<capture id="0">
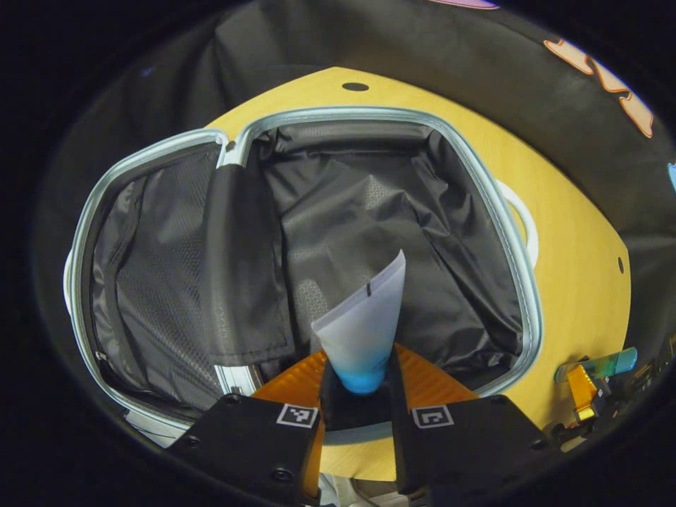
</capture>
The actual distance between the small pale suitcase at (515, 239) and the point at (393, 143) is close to 17.4 cm.
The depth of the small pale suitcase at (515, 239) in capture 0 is 14.4 cm.
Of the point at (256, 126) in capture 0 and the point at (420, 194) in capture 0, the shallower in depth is the point at (256, 126) in capture 0.
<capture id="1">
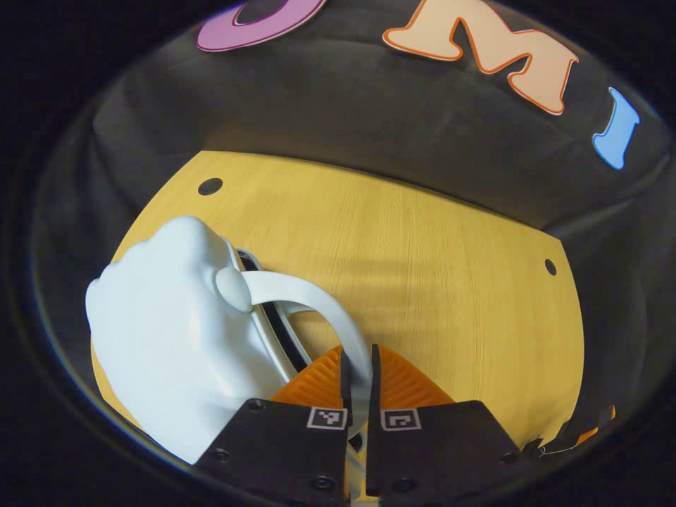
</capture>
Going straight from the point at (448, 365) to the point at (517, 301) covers 22.5 cm.
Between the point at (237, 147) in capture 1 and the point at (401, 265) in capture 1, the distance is 46.1 cm.
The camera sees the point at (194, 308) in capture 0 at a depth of 13.7 cm.
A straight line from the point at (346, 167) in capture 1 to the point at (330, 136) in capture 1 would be 9.0 cm long.
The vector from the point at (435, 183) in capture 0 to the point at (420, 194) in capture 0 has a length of 3.0 cm.
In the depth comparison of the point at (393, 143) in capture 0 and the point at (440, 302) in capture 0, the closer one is the point at (440, 302) in capture 0.
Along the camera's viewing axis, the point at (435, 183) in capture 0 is 22.8 cm out.
